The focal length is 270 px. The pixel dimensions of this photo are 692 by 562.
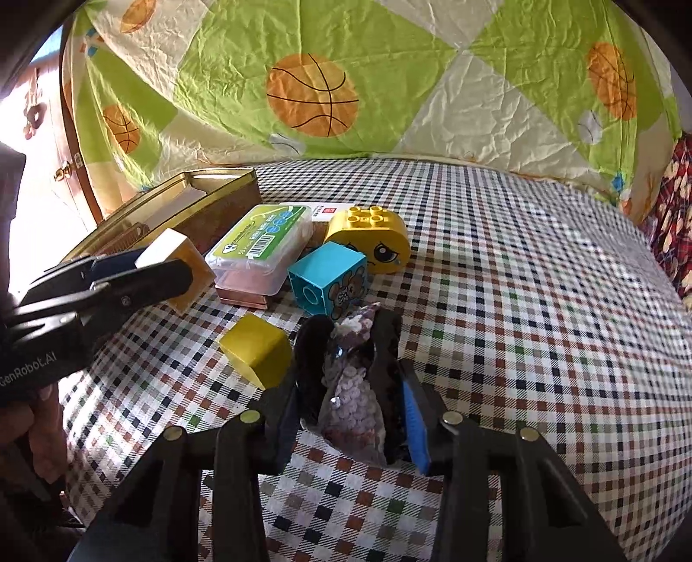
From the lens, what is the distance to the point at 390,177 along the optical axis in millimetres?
339

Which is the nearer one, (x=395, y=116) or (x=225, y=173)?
(x=225, y=173)

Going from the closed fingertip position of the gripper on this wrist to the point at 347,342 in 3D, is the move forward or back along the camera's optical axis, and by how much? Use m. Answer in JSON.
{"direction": "back", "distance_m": 0.023}

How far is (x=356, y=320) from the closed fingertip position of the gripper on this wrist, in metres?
0.032

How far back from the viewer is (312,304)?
0.161 meters

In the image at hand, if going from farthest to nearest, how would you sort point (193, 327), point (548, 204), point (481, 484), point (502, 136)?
1. point (502, 136)
2. point (548, 204)
3. point (193, 327)
4. point (481, 484)

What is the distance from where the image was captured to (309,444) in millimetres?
108

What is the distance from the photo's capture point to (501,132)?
0.306m

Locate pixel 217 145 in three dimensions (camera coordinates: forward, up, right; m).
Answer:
(0.432, 0.313, -0.271)

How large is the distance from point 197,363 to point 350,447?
111 millimetres

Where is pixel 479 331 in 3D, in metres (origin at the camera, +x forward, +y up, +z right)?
(0.148, -0.021, 0.080)

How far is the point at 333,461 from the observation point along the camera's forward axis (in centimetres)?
10.2

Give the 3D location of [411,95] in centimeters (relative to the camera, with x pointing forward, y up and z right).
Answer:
(30.6, 30.3, 9.3)

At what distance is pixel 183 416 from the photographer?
0.383 feet

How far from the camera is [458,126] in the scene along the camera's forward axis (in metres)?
0.324

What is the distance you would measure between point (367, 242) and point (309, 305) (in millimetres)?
57

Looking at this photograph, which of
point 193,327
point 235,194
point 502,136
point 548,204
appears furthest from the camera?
point 502,136

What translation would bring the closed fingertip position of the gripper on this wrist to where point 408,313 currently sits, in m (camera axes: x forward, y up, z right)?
(0.034, 0.027, 0.036)

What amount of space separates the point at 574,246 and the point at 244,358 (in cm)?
32.3

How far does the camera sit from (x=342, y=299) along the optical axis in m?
0.158

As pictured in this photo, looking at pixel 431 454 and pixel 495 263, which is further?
pixel 495 263

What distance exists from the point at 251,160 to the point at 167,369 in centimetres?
46.4

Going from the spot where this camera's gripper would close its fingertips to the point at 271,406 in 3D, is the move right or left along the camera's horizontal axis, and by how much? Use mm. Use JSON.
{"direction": "left", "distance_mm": 28}

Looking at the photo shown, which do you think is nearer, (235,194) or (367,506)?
(367,506)

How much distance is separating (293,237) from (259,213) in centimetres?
4.5

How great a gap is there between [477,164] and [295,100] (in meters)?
0.316

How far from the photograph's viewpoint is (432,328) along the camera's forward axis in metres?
0.153
